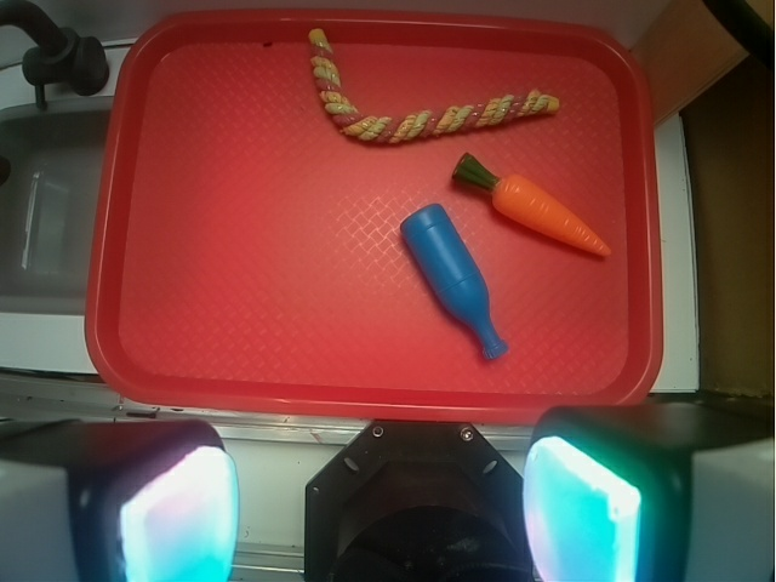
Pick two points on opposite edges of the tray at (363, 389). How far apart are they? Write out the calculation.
Real span ≈ 41.4 cm
Opposite edges: (101, 203), (658, 228)
Span in pixels = sqrt((658 - 101)^2 + (228 - 203)^2) = 558 px
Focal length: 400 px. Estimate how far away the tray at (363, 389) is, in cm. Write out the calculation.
Depth = focal length * real span / span in pixels = 400 * 41.4 / 558 = 29.7 cm
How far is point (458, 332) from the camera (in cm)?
29.0
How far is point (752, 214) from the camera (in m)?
0.24
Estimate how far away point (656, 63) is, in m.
0.28
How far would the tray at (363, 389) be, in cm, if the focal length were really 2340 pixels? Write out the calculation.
Depth = focal length * real span / span in pixels = 2340 * 41.4 / 558 = 173.6 cm
